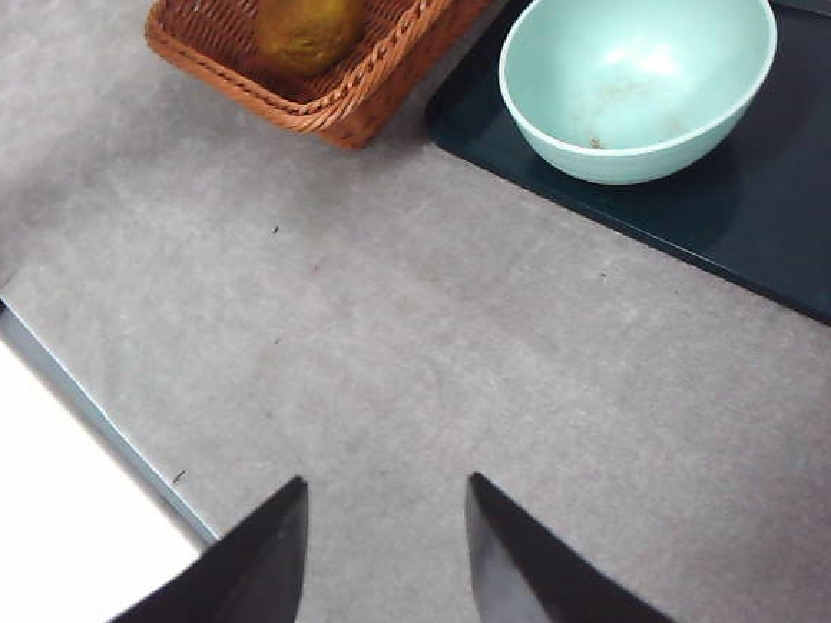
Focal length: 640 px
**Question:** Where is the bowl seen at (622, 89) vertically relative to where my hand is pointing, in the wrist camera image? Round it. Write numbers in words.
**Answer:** up: seven centimetres

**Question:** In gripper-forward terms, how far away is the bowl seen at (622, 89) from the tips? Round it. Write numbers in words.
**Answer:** twenty-eight centimetres

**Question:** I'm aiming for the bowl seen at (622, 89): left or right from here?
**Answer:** right

